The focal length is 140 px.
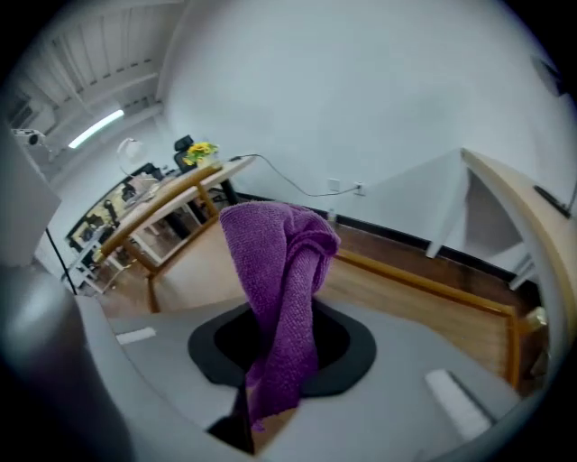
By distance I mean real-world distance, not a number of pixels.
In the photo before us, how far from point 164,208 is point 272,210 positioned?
471 millimetres

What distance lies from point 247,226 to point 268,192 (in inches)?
59.74

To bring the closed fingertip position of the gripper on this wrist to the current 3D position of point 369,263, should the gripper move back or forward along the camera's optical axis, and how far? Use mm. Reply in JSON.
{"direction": "forward", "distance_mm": 59}

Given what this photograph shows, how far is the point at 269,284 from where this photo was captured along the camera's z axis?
74 millimetres

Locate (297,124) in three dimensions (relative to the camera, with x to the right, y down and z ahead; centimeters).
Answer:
(6.3, -73.0, 82.8)

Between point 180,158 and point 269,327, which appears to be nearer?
point 269,327

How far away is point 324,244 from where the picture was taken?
100mm

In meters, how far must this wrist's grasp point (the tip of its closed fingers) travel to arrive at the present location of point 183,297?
0.215

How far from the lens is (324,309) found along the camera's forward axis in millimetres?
70

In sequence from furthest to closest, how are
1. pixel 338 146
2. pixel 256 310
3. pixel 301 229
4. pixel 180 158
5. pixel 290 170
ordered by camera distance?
pixel 180 158 > pixel 290 170 > pixel 338 146 > pixel 301 229 > pixel 256 310

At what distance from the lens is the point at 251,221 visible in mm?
79

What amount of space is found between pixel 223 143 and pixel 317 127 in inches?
51.59

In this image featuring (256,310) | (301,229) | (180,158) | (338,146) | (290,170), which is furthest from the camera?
(180,158)

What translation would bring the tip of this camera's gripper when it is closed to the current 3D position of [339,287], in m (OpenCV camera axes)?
(0.072, 0.024, 0.055)

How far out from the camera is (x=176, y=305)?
181 millimetres

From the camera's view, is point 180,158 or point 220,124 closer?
point 220,124

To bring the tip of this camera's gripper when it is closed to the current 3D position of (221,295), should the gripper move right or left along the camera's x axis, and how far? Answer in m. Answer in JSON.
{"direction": "left", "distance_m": 0.100}

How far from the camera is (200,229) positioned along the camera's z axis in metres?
0.326

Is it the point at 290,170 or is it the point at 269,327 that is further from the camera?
the point at 290,170

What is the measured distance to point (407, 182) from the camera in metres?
0.614

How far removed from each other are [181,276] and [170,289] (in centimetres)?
3.4

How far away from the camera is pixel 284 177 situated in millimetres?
1229

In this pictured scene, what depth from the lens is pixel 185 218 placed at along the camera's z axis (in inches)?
79.97

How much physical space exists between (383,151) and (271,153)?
89.9cm

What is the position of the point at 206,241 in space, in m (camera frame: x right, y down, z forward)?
(-0.198, 0.032, 0.298)

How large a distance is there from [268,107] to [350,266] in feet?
4.011

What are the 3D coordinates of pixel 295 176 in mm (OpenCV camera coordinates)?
(54, -450, 1141)
